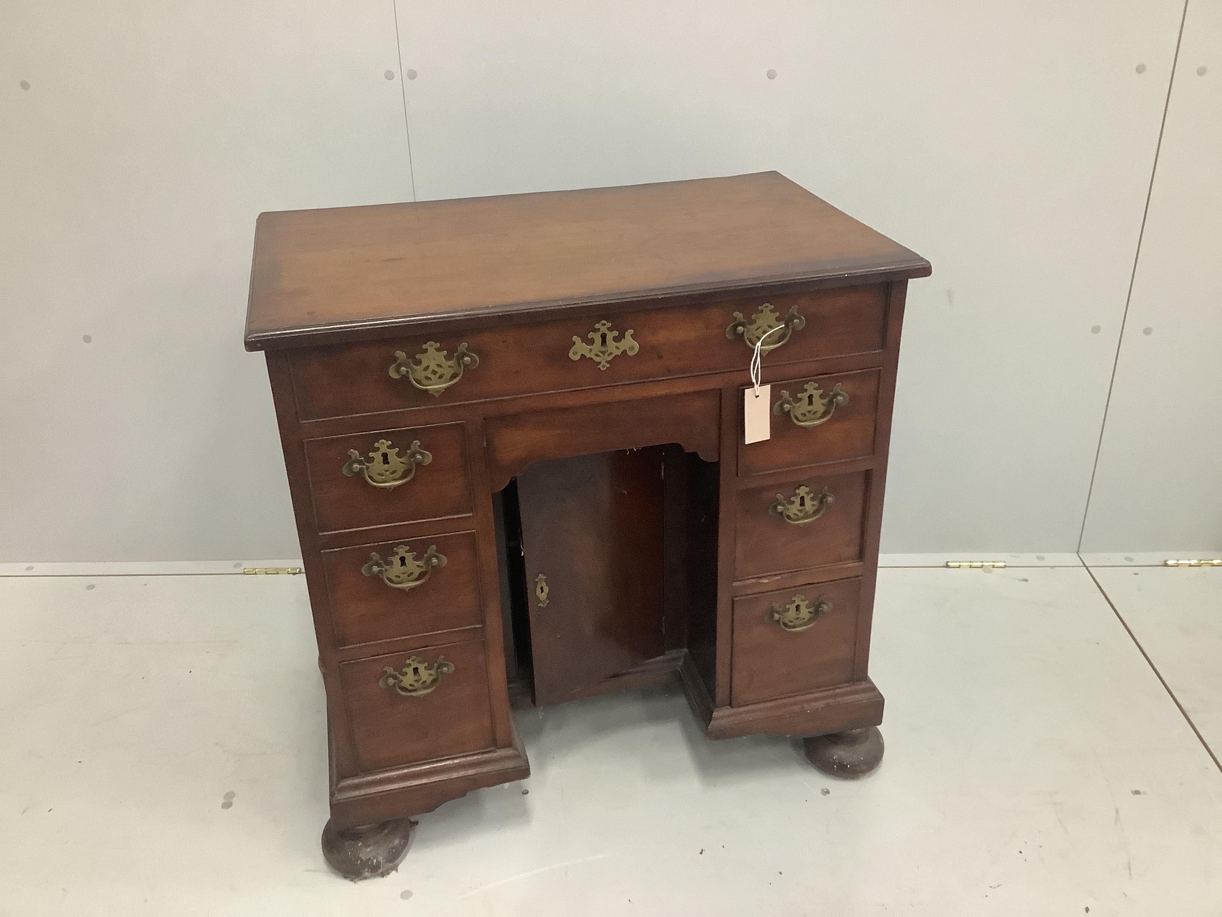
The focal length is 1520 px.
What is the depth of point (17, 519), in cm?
254.4
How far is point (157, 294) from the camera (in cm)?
234.9
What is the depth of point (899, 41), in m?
2.211
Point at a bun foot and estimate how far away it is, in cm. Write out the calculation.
Pixel: (367, 849)
Edge pixels: (324, 856), (411, 838)
Size in the image = √((411 − 324)² + (856 − 838)²) = 89 px
Actual size ≈ 11.5 cm
Depth = focal length × actual size / size in the image = 1520 × 11.5 / 89 = 196.4 cm
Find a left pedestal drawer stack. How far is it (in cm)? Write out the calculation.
Pixel: (402, 596)
Edge pixels: (385, 429), (419, 764)
Size in the image = √((419 − 385)² + (764 − 429)²) = 337 px
Actual size ≈ 41.0 cm
Depth = focal length × actual size / size in the image = 1520 × 41.0 / 337 = 184.9 cm
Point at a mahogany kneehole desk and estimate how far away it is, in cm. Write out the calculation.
Pixel: (578, 471)
Edge pixels: (314, 598), (925, 270)
Size in the image = √((925 − 314)² + (598 − 270)²) = 693 px
Actual size ≈ 86.1 cm
Depth = focal length × actual size / size in the image = 1520 × 86.1 / 693 = 188.8 cm
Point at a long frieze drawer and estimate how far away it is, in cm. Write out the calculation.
Pixel: (584, 353)
Edge pixels: (296, 388), (882, 314)
Size in the image = √((882 − 296)² + (388 − 314)²) = 591 px
Actual size ≈ 68.7 cm
Depth = focal length × actual size / size in the image = 1520 × 68.7 / 591 = 176.7 cm
